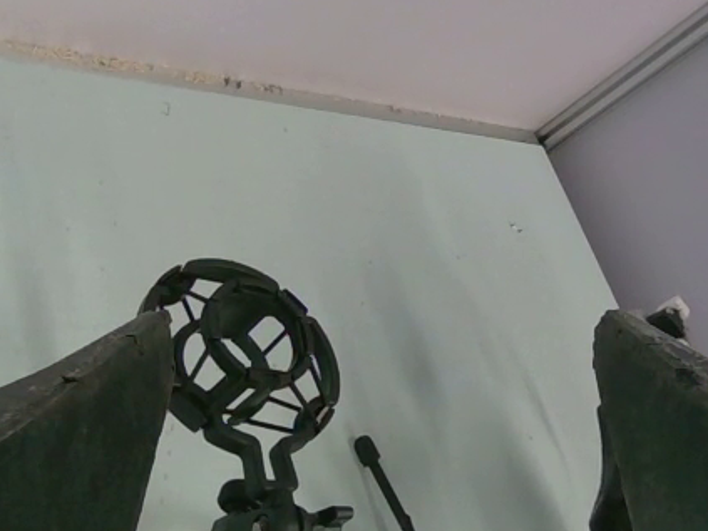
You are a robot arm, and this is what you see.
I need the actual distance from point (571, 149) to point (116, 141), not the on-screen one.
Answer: 0.672 m
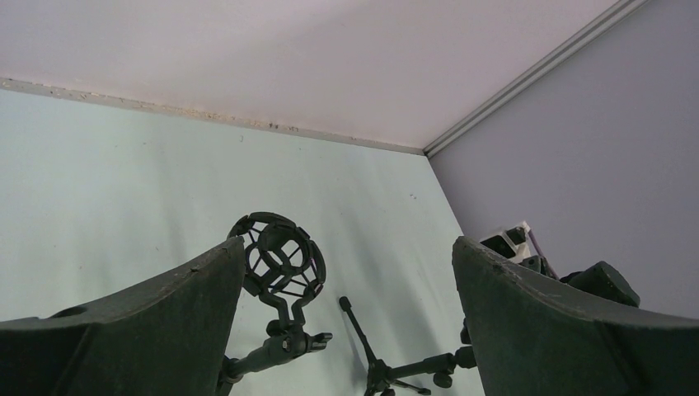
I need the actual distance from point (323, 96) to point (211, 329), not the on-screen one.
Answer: 0.589 m
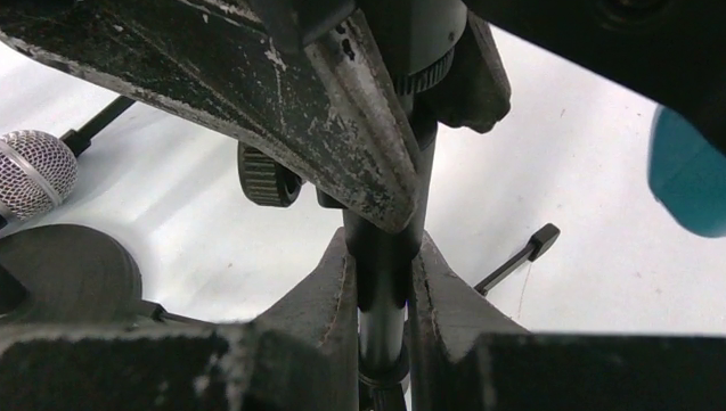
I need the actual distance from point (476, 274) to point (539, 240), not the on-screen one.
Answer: 0.044 m
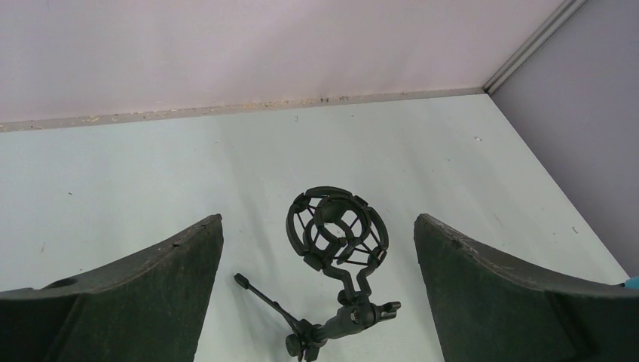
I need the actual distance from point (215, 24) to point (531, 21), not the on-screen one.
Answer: 0.688 m
